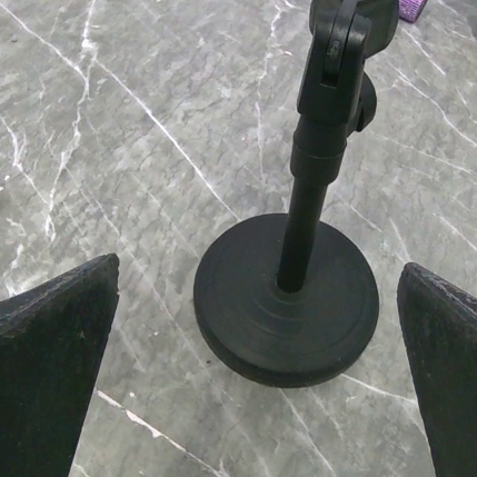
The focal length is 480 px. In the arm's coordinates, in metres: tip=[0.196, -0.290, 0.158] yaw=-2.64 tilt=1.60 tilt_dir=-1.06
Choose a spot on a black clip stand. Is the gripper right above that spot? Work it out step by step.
Black clip stand: at (286, 296)
Going straight down, the gripper lands at: (237, 418)
Offset right in the picture ≈ 0.024 m
Offset up in the picture ≈ 0.065 m
Picture right, in the arm's axes = (cos(yaw), sin(yaw)) = (cos(-2.64), sin(-2.64)) = (-0.877, -0.481)
Picture up, in the arm's axes = (-sin(yaw), cos(yaw)) = (0.481, -0.877)
Move = offset right × picture right + offset up × picture up = 0.024 × (-0.877, -0.481) + 0.065 × (0.481, -0.877) = (0.010, -0.069) m
Goal = tip + move = (0.196, -0.290) + (0.010, -0.069) = (0.206, -0.359) m
Length of the move = √(0.010² + (-0.069)²) = 0.070 m
Lined up (within 0.02 m)? 0.070 ≥ 0.02, so no
